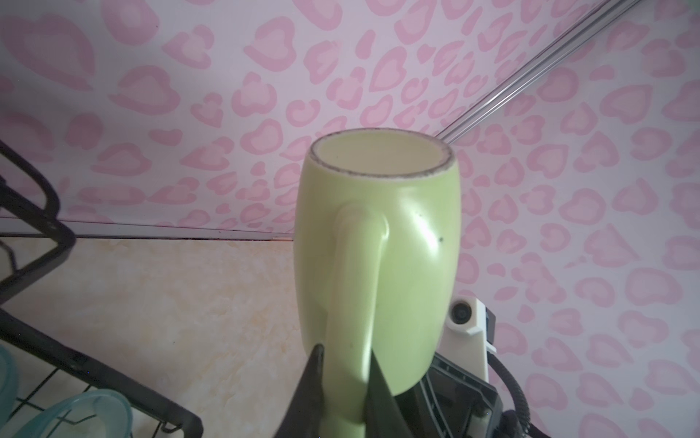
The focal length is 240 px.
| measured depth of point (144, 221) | 44.1 cm |
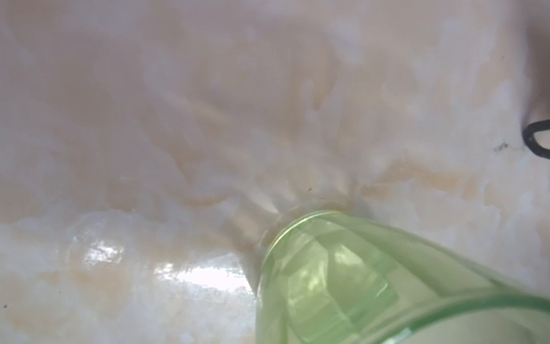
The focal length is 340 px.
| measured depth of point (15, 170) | 12.5 cm |
